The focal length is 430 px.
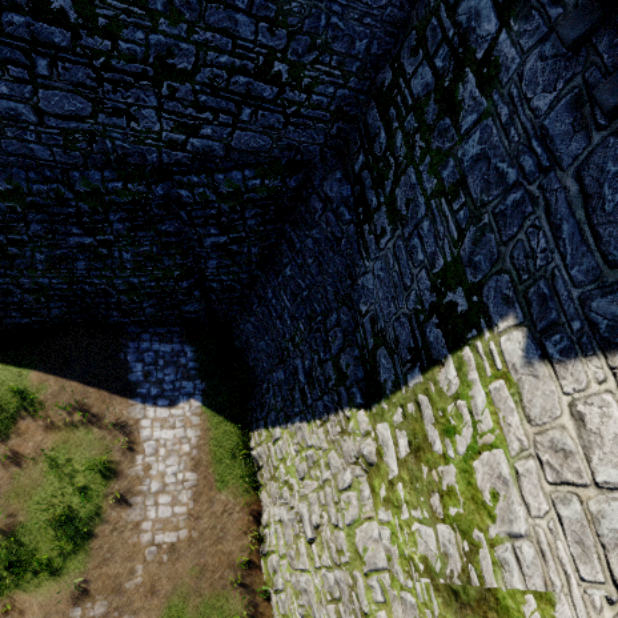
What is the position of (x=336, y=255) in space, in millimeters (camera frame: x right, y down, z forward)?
(681, -1220, 10147)

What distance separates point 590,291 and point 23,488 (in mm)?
13245

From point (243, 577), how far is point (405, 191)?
1064 centimetres

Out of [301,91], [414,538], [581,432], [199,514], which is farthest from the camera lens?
[199,514]

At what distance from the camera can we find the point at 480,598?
18.0ft

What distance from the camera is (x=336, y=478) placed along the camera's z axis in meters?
9.26

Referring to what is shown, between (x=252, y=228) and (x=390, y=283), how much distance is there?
4798 millimetres

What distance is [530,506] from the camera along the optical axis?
15.8 ft

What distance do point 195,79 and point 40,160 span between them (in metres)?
3.88

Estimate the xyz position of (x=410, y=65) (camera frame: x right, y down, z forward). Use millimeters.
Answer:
(1835, -4244, 7820)

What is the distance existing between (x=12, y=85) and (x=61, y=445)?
27.7ft

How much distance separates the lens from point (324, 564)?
9.21 m

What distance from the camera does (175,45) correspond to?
318 inches

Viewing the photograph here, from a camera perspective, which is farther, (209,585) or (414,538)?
(209,585)

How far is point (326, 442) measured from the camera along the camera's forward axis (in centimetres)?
981

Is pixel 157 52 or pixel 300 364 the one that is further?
pixel 300 364

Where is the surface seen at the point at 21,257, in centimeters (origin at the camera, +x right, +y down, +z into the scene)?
(-706, -120, 1132)

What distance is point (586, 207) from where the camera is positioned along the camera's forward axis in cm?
445

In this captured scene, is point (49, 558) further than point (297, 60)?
Yes

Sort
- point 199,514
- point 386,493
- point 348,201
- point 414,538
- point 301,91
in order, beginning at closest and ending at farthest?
point 414,538
point 386,493
point 301,91
point 348,201
point 199,514

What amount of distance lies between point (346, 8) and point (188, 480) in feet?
38.2

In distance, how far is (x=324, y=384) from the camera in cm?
999

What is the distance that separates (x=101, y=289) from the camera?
12486 mm
